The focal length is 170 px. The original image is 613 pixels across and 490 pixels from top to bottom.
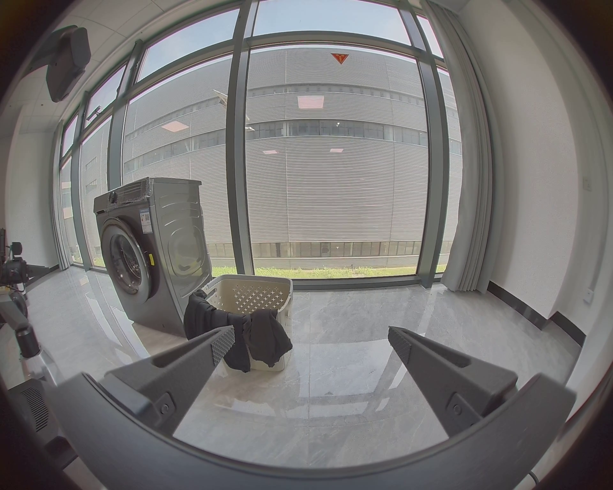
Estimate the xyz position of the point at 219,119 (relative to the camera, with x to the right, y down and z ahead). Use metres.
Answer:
(-0.662, -0.955, 0.976)

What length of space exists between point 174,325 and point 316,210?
114.4cm

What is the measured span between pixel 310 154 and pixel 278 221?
1.741ft

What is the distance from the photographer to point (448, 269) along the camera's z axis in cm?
108.2

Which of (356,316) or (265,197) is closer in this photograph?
(356,316)

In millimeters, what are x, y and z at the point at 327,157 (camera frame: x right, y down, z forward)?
(143, -615, 1071)

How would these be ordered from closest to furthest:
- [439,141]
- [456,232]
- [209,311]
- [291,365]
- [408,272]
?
[209,311], [291,365], [439,141], [456,232], [408,272]

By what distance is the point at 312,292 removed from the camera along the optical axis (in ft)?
4.08

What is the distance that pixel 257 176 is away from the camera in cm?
111.2

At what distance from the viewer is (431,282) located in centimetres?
115.8

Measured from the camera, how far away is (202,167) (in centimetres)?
107.6

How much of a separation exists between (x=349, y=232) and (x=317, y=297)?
0.54 meters

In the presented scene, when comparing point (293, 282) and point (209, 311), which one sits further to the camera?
point (293, 282)

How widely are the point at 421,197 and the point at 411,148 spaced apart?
39.2cm

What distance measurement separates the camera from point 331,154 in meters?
1.06

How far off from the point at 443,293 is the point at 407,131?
1314 millimetres

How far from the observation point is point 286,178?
3.666 feet

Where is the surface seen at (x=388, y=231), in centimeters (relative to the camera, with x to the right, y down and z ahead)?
(64.2, -10.5, 122.1)

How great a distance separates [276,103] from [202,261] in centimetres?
118.5

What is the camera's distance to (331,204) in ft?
3.83

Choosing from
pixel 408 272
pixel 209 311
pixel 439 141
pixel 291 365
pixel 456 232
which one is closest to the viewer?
pixel 209 311

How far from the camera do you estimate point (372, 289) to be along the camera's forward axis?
1.25m

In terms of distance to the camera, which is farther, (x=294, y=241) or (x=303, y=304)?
(x=294, y=241)
